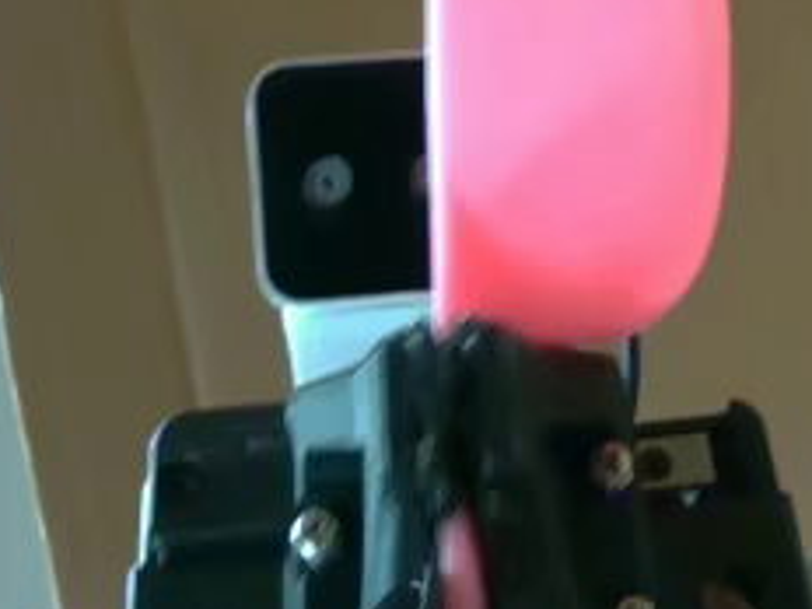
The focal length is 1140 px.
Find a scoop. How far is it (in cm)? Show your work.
Position in the image: (579, 68)
Edges: (425, 66), (729, 66)
Apparent span = 729 - 425 = 304 px
Physical span: about 3.4 cm
Depth = focal length * physical span / apparent span = 1140 * 3.4 / 304 = 12.8 cm
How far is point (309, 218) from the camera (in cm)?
18.9
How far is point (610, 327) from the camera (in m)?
0.132
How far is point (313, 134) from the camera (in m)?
0.189
